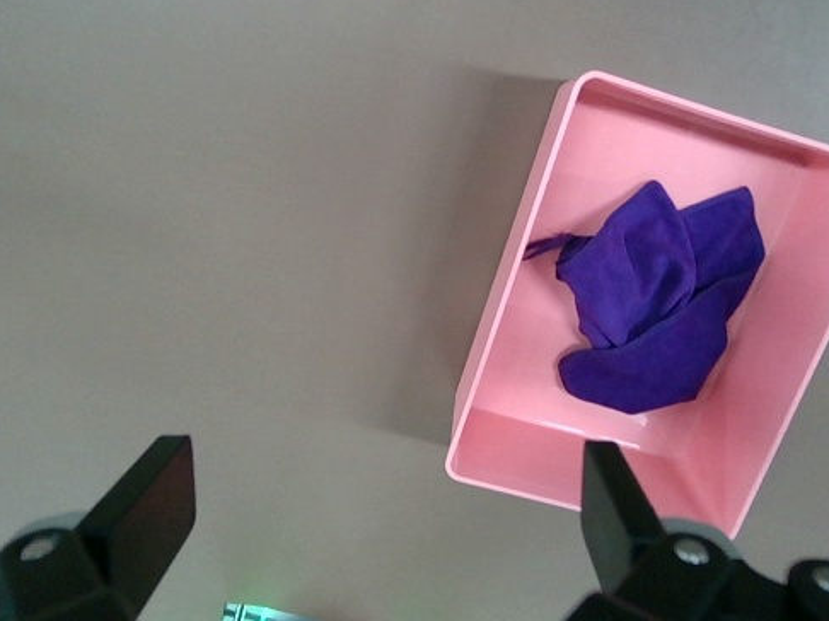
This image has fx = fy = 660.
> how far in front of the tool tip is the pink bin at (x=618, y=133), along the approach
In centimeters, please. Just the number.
39.1
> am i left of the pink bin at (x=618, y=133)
Yes.
